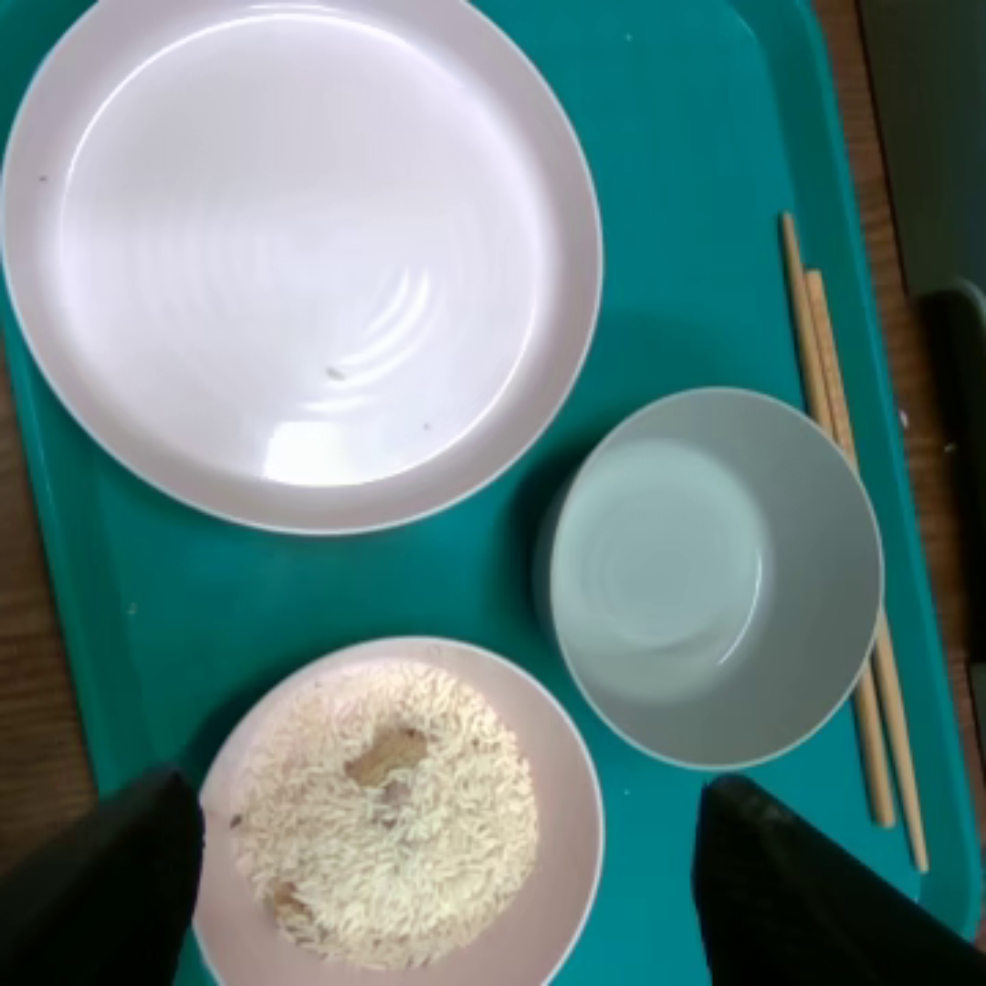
If the camera pans left, does the large white plate at (299, 228) leave the frame later or earlier than whatever is at the centre right now?
A. earlier
B. later
B
Does hugging the left side of the frame give more or less clearance from the small white bowl at (708, 560) than hugging the right side?
A. more
B. less
A
